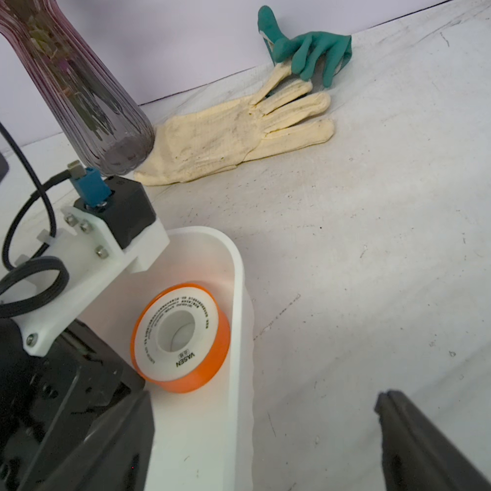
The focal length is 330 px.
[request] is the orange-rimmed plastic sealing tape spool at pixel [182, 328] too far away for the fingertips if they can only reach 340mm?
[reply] no
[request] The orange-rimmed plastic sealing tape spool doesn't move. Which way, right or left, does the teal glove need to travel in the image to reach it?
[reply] left
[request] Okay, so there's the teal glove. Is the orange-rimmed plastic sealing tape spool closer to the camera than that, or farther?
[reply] closer
